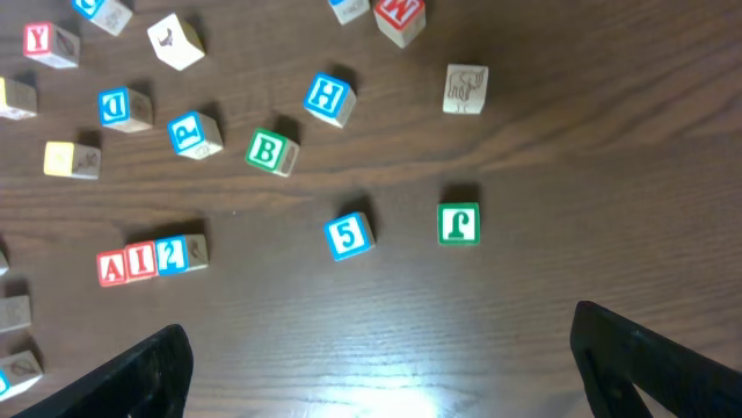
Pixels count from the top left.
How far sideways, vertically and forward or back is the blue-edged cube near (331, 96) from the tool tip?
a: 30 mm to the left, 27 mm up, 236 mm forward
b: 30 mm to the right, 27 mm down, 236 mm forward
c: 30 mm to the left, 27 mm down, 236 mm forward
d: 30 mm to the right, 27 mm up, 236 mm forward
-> a: 30 mm to the left, 27 mm up, 236 mm forward
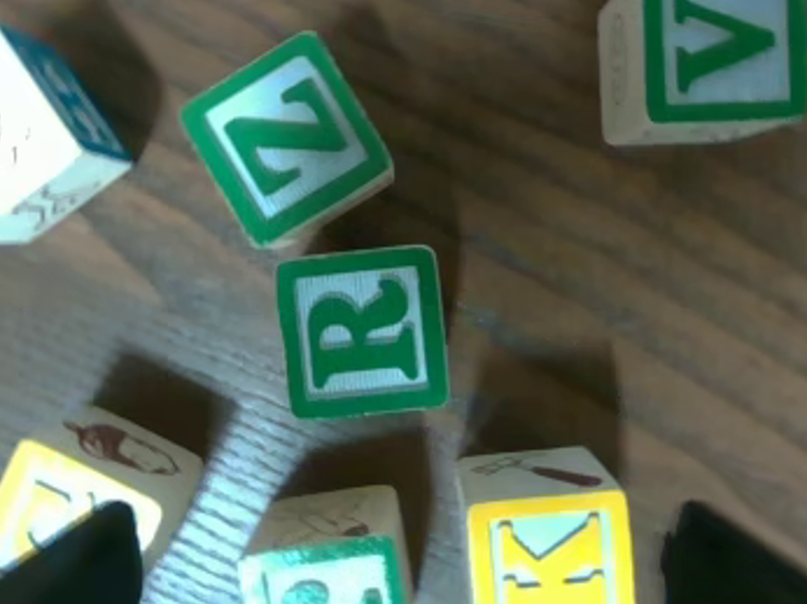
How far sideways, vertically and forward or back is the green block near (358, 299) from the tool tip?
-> 6 mm to the left, 8 mm up, 52 mm forward
